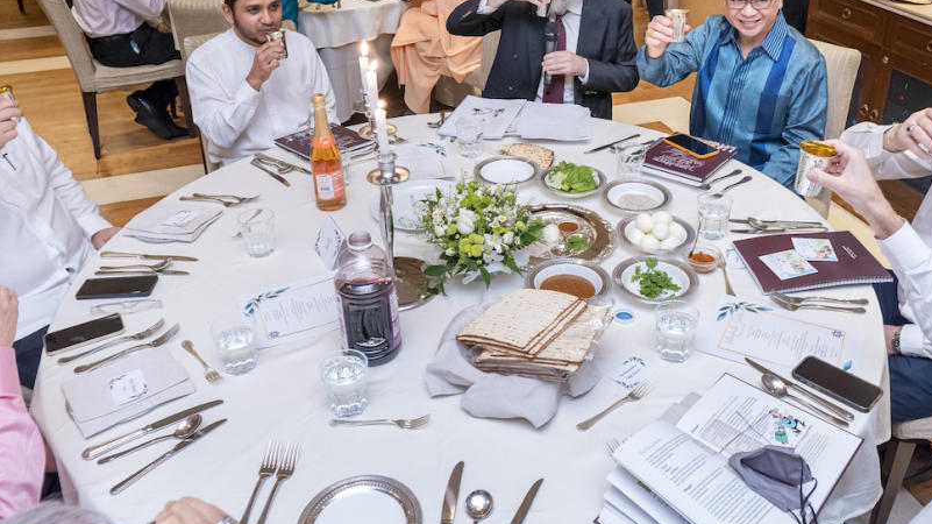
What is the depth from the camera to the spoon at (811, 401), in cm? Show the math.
Opposite edges: (761, 376), (851, 425)
Physical span across the view ≈ 19.1 cm
Span in pixels = sqrt((851 - 761)^2 + (425 - 376)^2) = 102 px
Focal length ≈ 730 px
Distance from the camera = focal length * physical span / span in pixels = 730 * 19.1 / 102 = 136.7 cm
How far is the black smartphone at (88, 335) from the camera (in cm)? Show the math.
Opposite edges: (44, 344), (122, 321)
Physical span across the view ≈ 17.2 cm
Span in pixels = sqrt((122 - 44)^2 + (344 - 321)^2) = 81 px
Distance from the camera = focal length * physical span / span in pixels = 730 * 17.2 / 81 = 155.0 cm
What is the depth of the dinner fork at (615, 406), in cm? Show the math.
Opposite edges: (578, 430), (650, 384)
Physical span across the view ≈ 16.1 cm
Span in pixels = sqrt((650 - 578)^2 + (430 - 384)^2) = 85 px
Distance from the camera = focal length * physical span / span in pixels = 730 * 16.1 / 85 = 138.3 cm
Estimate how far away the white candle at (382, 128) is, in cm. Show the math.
Opposite edges: (378, 98), (384, 156)
Physical span across the view ≈ 13.8 cm
Span in pixels = sqrt((384 - 378)^2 + (156 - 98)^2) = 58 px
Distance from the camera = focal length * physical span / span in pixels = 730 * 13.8 / 58 = 173.7 cm
